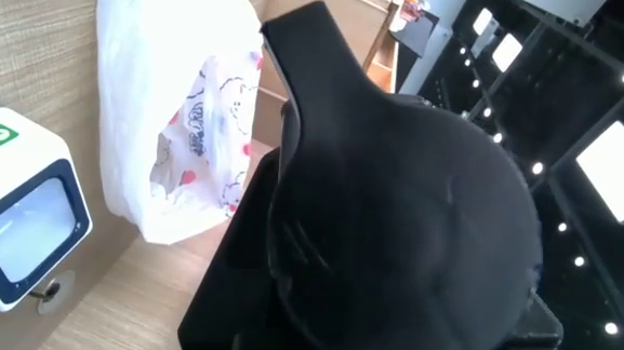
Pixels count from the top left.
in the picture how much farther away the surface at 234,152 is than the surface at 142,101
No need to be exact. Roughly 0.20 meters farther from the camera.
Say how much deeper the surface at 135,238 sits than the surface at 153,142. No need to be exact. That's about 0.29 meters.
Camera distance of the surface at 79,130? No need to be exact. It's about 0.36 meters away.
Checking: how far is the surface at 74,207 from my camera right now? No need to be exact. Approximately 0.30 meters.
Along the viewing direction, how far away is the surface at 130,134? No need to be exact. 0.33 meters, roughly.
